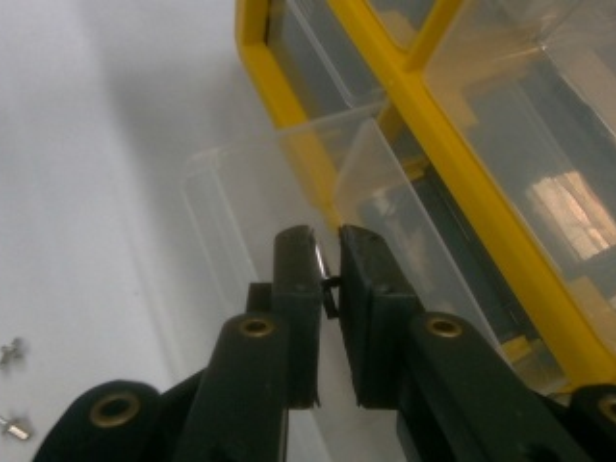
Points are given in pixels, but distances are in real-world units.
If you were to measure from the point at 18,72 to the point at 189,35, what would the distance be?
11.7 centimetres

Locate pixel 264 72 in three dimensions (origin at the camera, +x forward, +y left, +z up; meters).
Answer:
(0.272, 0.028, 0.104)

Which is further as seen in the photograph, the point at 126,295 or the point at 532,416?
the point at 126,295

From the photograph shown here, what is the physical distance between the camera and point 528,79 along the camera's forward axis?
0.127 meters

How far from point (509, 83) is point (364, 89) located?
0.204ft

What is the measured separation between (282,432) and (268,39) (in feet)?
0.873

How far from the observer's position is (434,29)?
14.2cm

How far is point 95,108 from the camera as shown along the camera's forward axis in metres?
0.263

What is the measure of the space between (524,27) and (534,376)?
0.381 feet

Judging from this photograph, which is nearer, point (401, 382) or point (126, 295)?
point (401, 382)

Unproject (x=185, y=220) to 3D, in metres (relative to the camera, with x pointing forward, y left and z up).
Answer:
(0.246, 0.073, 0.006)

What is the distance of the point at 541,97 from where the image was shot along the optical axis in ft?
0.413

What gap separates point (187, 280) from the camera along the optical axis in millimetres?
233

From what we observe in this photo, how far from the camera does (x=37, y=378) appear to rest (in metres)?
0.199

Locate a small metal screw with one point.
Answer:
(322,276)

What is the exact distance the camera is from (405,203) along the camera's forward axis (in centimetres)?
16.9

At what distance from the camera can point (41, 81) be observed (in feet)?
0.862

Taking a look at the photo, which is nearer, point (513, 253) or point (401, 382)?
point (401, 382)
